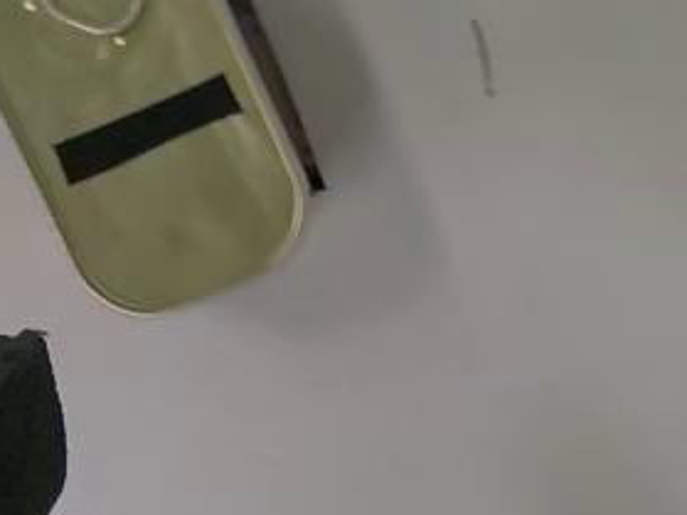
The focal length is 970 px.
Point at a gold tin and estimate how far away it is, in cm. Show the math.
Position in the image: (107, 48)
Endpoints: (12, 136), (235, 26)
Span in the image = √((235 - 12)² + (136 - 26)²) = 249 px
True span ≈ 5.6 cm
Distance from the camera = focal length · true span / span in the image = 970 · 5.6 / 249 = 21.8 cm
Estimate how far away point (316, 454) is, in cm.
28.6
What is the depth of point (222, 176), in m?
0.226
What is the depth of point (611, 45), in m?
0.288
